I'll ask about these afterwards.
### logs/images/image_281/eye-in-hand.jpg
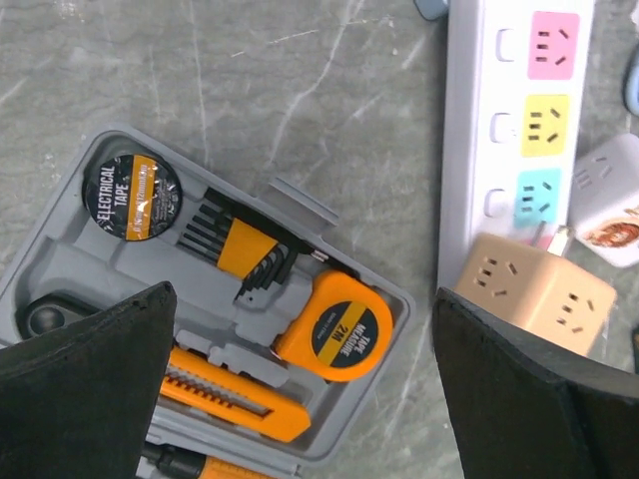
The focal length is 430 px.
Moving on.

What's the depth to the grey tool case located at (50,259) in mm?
It's about 212 mm away.

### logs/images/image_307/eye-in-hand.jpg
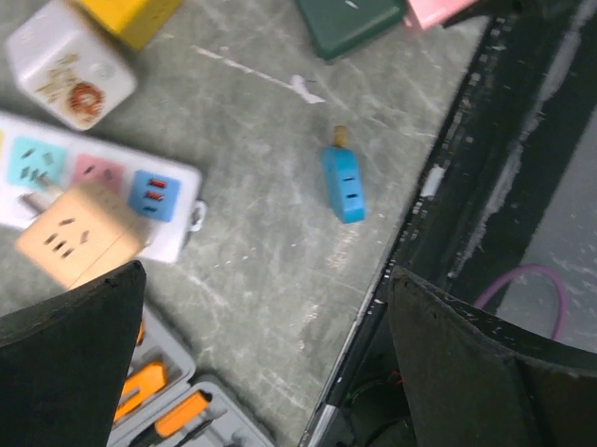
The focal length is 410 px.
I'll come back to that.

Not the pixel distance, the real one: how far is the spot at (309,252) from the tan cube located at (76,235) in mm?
Around 191 mm, point to point.

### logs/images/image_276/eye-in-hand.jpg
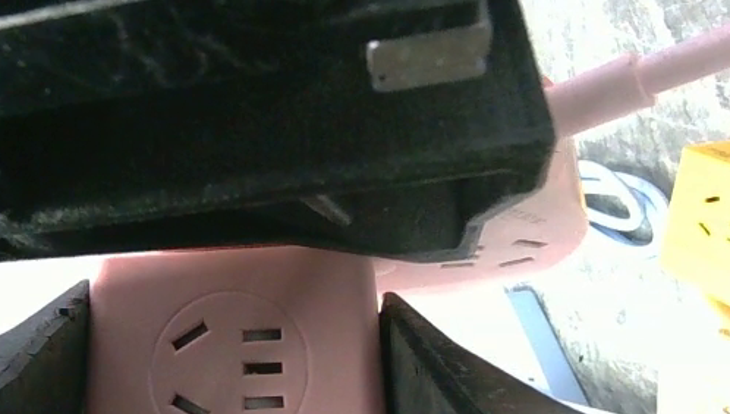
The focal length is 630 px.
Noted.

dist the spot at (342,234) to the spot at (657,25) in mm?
Roughly 334 mm in a straight line.

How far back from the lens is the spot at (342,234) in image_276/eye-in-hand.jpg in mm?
114 mm or so.

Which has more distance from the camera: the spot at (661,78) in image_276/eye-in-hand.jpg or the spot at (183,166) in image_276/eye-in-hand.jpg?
It would be the spot at (661,78) in image_276/eye-in-hand.jpg.

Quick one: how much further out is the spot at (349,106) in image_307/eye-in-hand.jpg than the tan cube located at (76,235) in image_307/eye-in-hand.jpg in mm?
Around 100 mm deeper.

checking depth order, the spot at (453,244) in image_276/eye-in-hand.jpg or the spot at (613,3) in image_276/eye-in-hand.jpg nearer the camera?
Closer: the spot at (453,244) in image_276/eye-in-hand.jpg

